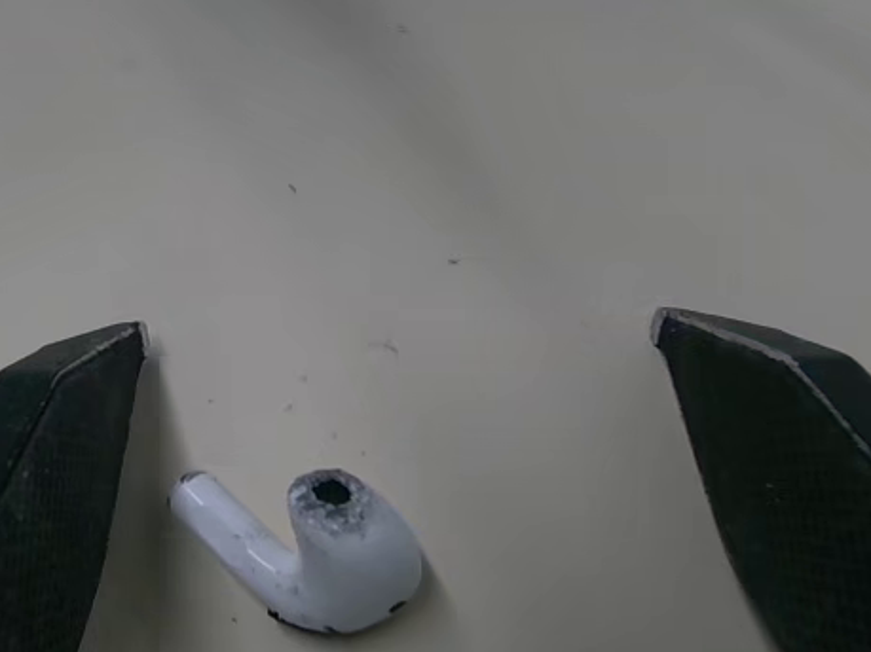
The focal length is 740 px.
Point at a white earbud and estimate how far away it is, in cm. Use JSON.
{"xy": [308, 552], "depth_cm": 8.1}
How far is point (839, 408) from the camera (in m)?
0.068
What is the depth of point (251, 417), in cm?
10.0
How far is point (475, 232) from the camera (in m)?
0.118
